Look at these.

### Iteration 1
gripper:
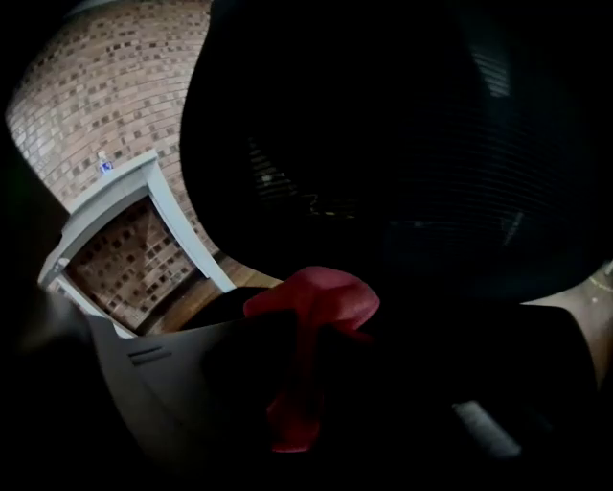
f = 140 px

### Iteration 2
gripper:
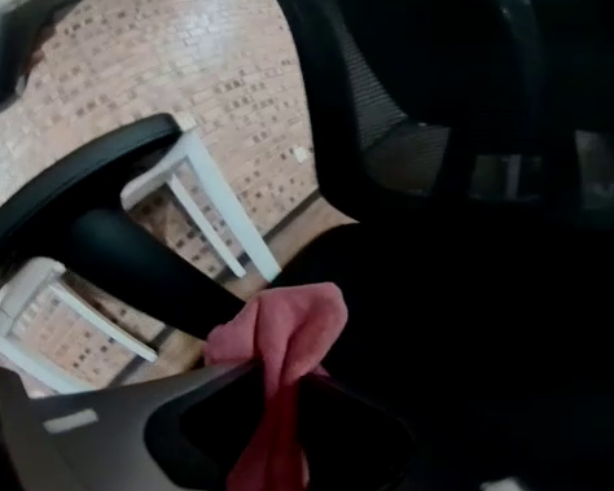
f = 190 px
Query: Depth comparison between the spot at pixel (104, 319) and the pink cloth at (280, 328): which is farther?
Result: The spot at pixel (104, 319)
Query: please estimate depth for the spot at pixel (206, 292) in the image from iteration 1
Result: 32.3 inches
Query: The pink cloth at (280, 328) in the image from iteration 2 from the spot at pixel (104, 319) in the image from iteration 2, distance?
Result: 44.3 inches
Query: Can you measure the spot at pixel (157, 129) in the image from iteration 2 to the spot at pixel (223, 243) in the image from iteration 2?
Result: 38.7 inches
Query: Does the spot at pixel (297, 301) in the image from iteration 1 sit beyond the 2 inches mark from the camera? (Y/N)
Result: Y
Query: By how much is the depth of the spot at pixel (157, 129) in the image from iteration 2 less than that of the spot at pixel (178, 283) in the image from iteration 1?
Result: 26.7 inches
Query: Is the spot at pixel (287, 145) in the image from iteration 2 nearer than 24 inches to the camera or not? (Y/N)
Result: N
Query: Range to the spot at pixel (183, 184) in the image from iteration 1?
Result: 27.7 inches
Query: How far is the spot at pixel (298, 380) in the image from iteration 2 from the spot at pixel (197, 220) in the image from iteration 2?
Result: 38.9 inches
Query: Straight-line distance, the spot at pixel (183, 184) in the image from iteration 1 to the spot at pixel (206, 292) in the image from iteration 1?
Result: 28.0 inches
